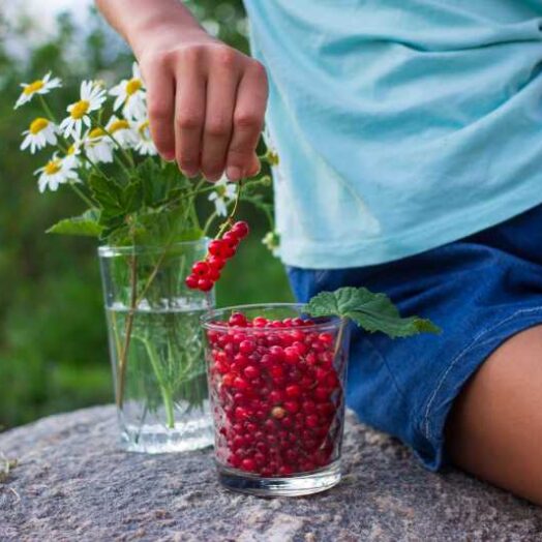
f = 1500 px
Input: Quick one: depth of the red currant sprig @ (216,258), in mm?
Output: 766 millimetres
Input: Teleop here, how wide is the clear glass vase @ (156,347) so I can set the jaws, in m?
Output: 0.053 metres
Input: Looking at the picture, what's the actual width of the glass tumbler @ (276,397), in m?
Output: 0.066 metres
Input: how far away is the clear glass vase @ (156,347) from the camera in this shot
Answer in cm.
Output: 85.8 centimetres
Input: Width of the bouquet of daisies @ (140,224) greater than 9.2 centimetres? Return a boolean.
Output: True
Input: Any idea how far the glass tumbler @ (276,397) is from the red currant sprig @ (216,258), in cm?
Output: 7.9 centimetres
